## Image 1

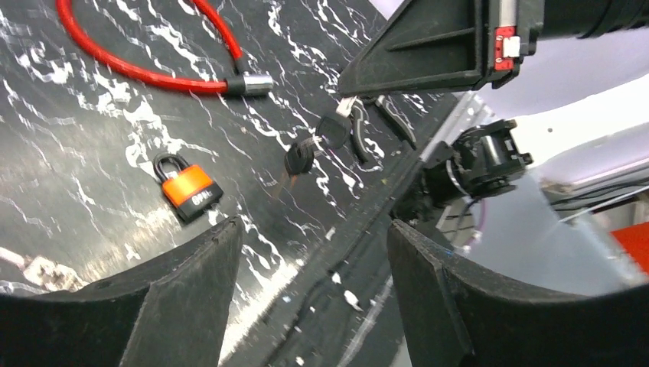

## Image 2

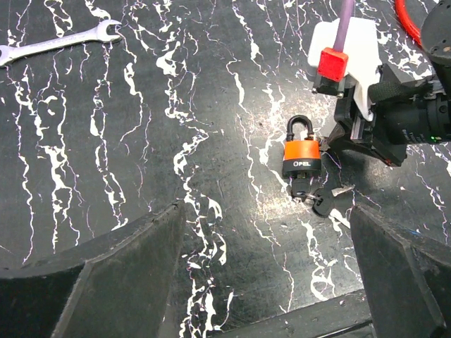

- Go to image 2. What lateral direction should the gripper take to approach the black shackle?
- right
